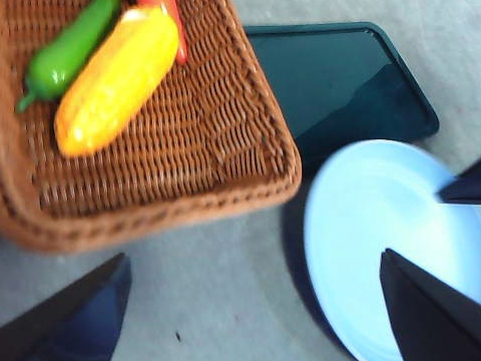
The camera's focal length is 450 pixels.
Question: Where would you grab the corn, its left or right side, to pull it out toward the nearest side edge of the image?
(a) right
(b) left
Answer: b

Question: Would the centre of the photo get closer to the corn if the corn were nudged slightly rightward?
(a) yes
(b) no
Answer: a

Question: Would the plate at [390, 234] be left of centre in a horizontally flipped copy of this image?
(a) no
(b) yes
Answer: b

